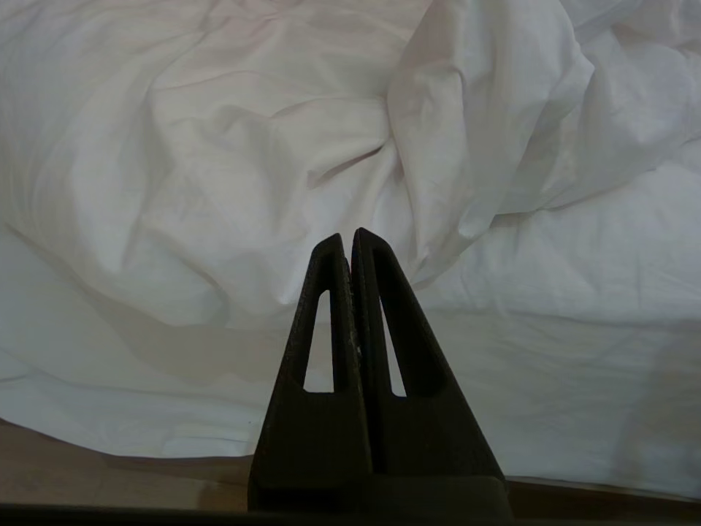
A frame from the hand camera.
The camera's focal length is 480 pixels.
Input: Looking at this photo, what's the depth of pixel (188, 296) (metres)? Tell me briefly.
Output: Somewhere near 0.281 meters.
Input: Looking at this photo, what's the depth of pixel (650, 156) (metres)? Tell me briefly.
Output: Somewhere near 0.428 meters.
Input: Looking at this photo, what's the depth of pixel (195, 52) (metres)? Tell me briefly.
Output: Somewhere near 0.386 meters.
Input: Looking at this photo, what's the depth of pixel (508, 366) (metres)? Tell me briefly.
Output: Somewhere near 0.436 meters.
Input: Looking at this photo, what's the depth of pixel (538, 46) (metres)? Tell me briefly.
Output: Somewhere near 0.326 meters.
